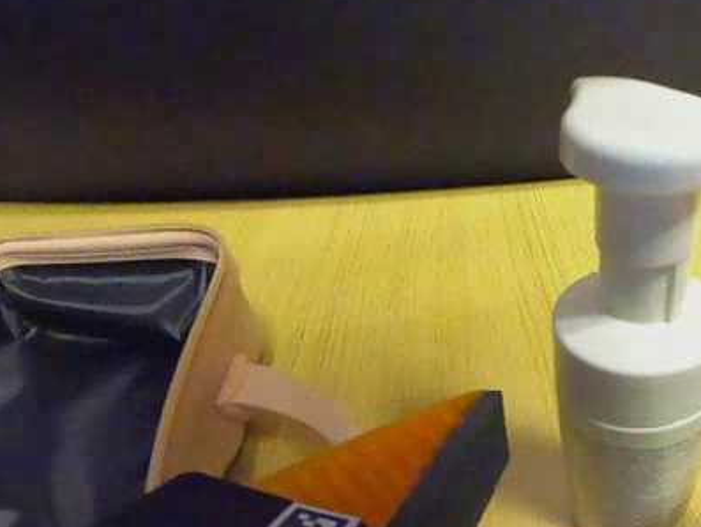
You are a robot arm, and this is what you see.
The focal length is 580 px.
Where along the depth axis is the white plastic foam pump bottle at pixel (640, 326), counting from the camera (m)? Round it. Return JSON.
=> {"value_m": 0.11}
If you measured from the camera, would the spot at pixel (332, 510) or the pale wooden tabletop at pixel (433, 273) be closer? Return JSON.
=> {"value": "spot at pixel (332, 510)"}
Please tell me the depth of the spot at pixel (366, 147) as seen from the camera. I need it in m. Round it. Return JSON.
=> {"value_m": 0.43}
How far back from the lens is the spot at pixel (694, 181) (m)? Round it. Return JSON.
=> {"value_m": 0.08}
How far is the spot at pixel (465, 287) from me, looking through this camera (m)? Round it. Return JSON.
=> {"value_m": 0.36}
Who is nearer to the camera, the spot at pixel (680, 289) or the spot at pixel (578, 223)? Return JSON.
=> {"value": "spot at pixel (680, 289)"}
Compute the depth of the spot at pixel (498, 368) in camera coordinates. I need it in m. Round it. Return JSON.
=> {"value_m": 0.30}
